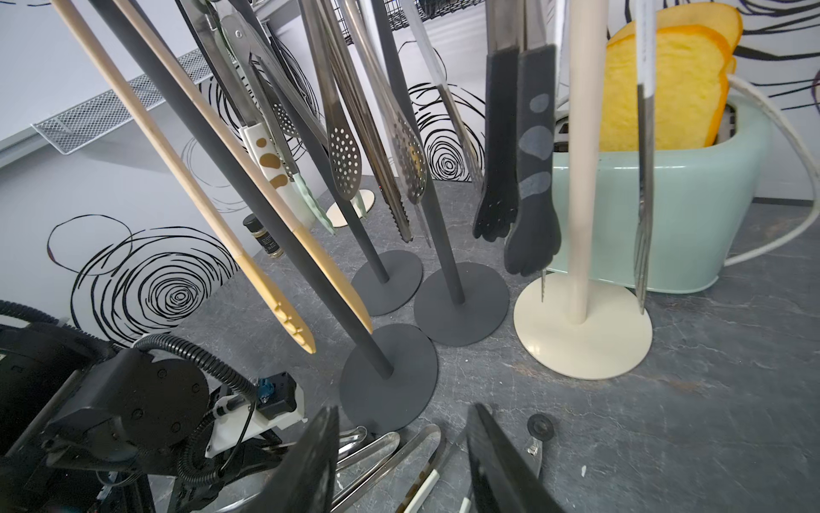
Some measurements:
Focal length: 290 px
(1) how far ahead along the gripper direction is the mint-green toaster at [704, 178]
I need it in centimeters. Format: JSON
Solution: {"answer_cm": 17.7}
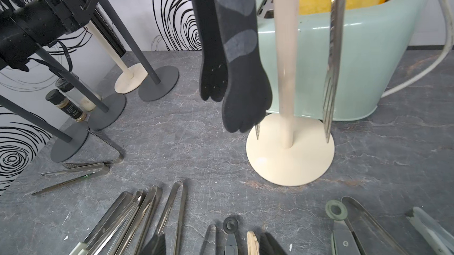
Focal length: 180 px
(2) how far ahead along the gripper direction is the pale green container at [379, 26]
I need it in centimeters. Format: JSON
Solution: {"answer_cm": 14.9}
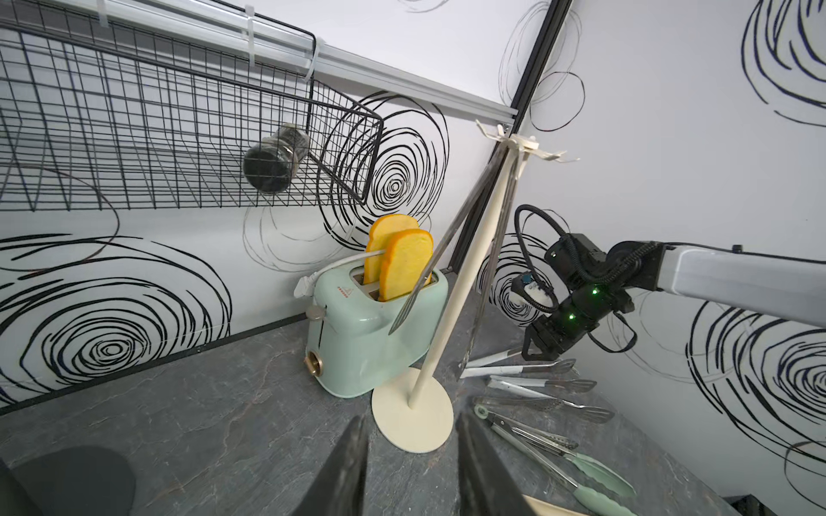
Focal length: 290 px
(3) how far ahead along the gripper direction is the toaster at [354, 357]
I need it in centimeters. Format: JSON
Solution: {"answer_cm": 23.7}
